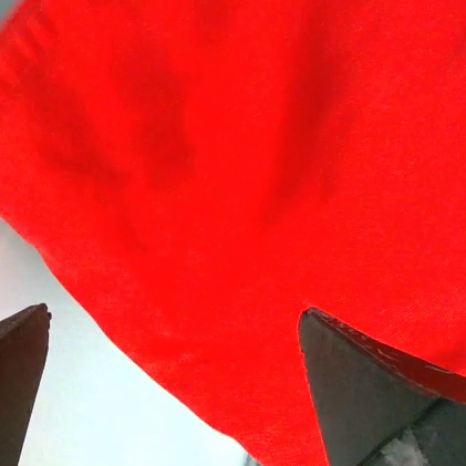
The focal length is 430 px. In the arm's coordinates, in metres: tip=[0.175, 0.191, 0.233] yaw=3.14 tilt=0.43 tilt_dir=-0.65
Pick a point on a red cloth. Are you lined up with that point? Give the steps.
Red cloth: pixel (219, 162)
Going straight down, the gripper lands at: (229, 218)
Error right in the image ≈ -0.007 m
Error up in the image ≈ 0.026 m
Image right, in the arm's axes = (cos(yaw), sin(yaw)) = (cos(3.14), sin(3.14)) = (-1.000, 0.002)
Image up, in the arm's axes = (-sin(yaw), cos(yaw)) = (-0.002, -1.000)
Move = error right × image right + error up × image up = -0.007 × (-1.000, 0.002) + 0.026 × (-0.002, -1.000) = (0.007, -0.026) m
Goal = tip + move = (0.175, 0.191) + (0.007, -0.026) = (0.182, 0.165) m
Distance to move = √(0.007² + (-0.026)²) = 0.027 m
Lined up (within 0.02 m)? 0.027 ≥ 0.02, so no
